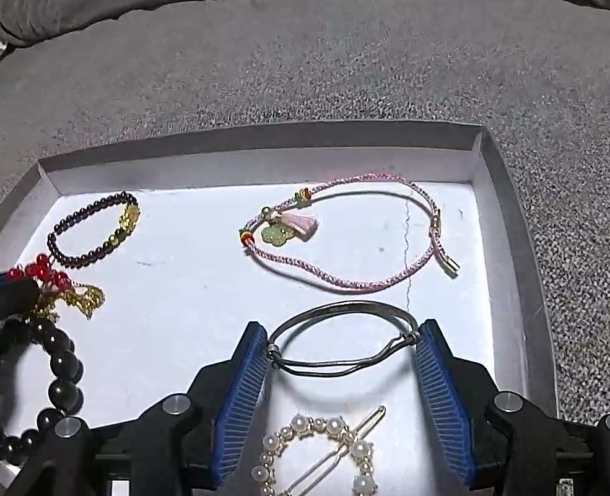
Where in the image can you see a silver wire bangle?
(341, 344)

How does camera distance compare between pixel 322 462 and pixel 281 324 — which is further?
pixel 281 324

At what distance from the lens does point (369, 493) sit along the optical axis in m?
0.102

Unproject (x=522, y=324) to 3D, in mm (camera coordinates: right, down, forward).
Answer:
(69, 25, 106)

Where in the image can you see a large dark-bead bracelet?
[34, 384]

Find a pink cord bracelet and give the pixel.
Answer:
(357, 236)

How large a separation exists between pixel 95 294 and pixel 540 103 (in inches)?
11.98

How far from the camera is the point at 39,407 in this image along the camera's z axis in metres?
0.140

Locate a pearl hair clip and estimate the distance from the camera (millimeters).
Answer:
[316,474], 109 millimeters

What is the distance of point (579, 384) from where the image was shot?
0.350 ft

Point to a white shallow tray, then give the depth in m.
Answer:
(521, 230), 0.116 m

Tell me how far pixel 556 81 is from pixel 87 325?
1.178 ft

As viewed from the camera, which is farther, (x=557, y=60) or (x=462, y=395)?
(x=557, y=60)

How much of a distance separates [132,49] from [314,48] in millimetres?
280

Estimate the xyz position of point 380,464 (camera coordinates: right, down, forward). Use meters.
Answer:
(0.023, 0.071, 0.108)

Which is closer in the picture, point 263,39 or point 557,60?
point 557,60

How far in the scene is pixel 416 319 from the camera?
0.449ft

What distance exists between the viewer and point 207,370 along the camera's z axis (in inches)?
3.71

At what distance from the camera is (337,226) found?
0.565ft

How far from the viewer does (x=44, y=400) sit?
142 millimetres

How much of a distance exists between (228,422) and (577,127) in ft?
0.843

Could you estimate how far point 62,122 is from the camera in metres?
0.327
